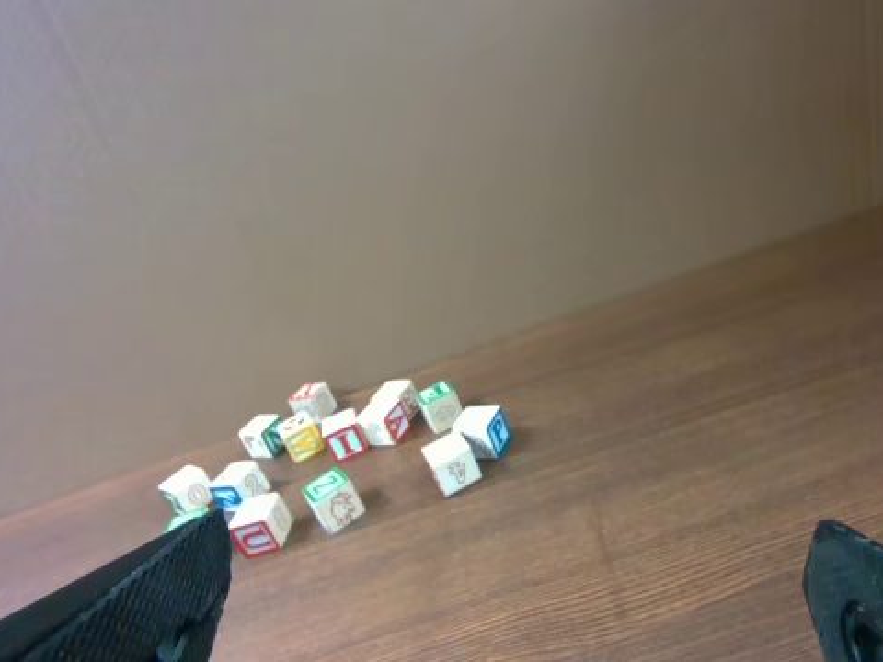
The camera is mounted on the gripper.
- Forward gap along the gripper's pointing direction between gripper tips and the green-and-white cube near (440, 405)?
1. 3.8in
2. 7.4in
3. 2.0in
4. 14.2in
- 4
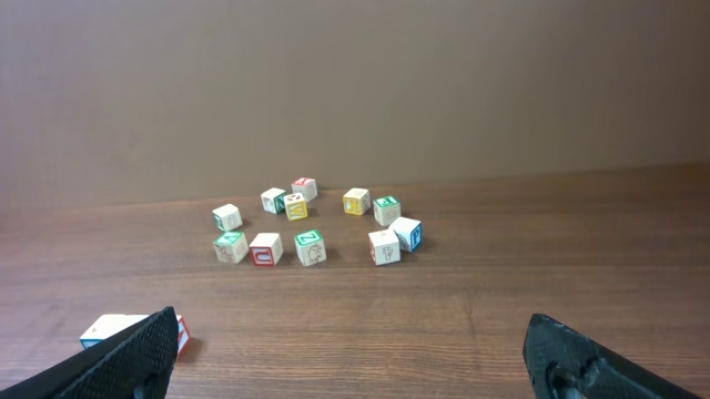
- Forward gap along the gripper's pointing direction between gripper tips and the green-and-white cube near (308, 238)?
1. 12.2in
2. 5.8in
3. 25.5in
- 1
